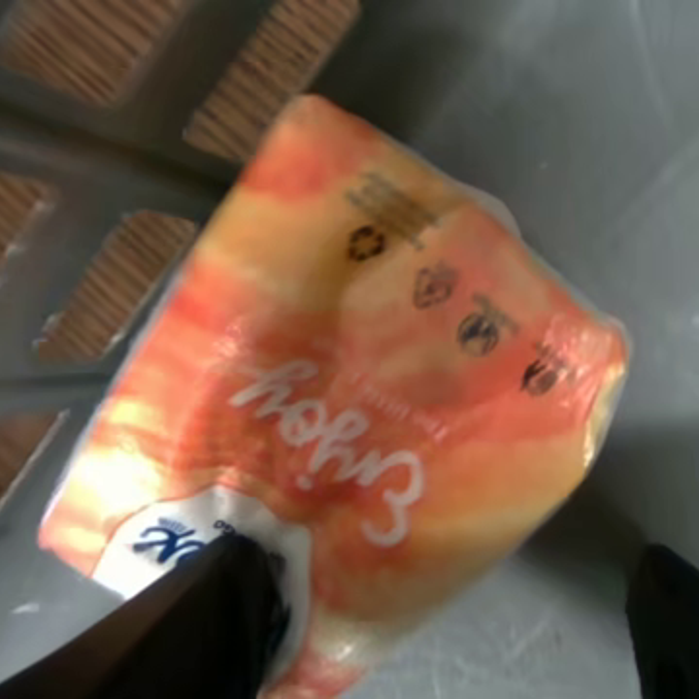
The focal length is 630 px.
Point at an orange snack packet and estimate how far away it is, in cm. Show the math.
Pixel: (354, 414)
Opposite edges: (161, 306), (520, 542)
Span in pixels = sqrt((520 - 161)**2 + (542 - 306)**2) = 430 px
Real span ~ 5.5 cm
Depth = focal length * real span / span in pixels = 630 * 5.5 / 430 = 8.1 cm
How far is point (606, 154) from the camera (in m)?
0.093
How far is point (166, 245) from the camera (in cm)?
8.6
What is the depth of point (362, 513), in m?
0.081
